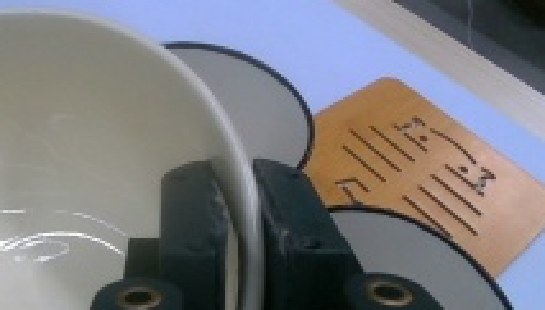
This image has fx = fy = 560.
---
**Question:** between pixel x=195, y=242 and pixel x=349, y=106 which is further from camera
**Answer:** The more distant is pixel x=349, y=106.

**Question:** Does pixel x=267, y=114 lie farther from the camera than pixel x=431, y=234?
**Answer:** Yes

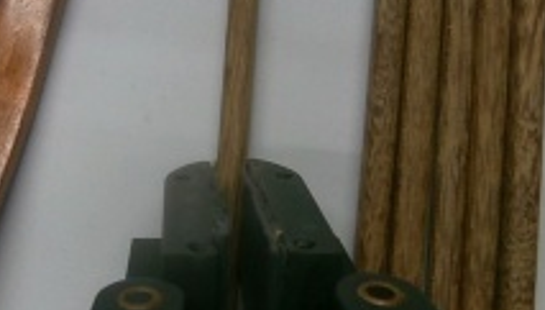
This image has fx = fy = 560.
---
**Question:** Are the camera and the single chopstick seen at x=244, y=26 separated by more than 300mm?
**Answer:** No

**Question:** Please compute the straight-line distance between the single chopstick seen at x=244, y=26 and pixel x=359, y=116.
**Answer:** Roughly 31mm in a straight line.

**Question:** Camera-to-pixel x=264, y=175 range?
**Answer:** I'd estimate 91mm.

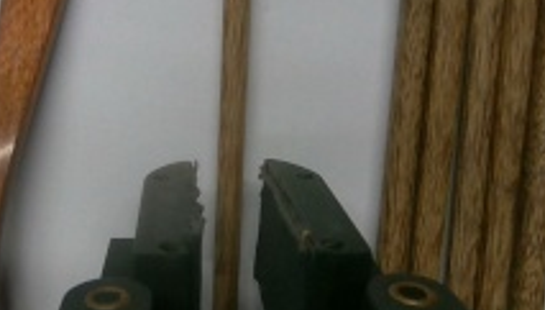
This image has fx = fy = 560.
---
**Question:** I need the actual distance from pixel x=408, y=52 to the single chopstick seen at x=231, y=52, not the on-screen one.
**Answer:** They're about 35mm apart.

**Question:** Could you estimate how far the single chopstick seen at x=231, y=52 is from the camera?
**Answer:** Approximately 117mm.

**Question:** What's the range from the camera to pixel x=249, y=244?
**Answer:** Looks like 117mm.

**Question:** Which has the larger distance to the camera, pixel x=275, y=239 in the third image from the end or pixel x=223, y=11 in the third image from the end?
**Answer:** It's pixel x=223, y=11 in the third image from the end.

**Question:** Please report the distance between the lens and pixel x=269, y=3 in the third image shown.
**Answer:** It's 121mm away.

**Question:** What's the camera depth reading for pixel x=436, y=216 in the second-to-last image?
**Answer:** It's about 110mm away.

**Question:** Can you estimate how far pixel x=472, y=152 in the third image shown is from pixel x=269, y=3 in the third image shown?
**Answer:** Approximately 50mm.

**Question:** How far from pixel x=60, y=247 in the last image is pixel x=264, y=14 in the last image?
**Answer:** About 66mm apart.

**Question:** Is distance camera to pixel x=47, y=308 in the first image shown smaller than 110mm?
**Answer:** No

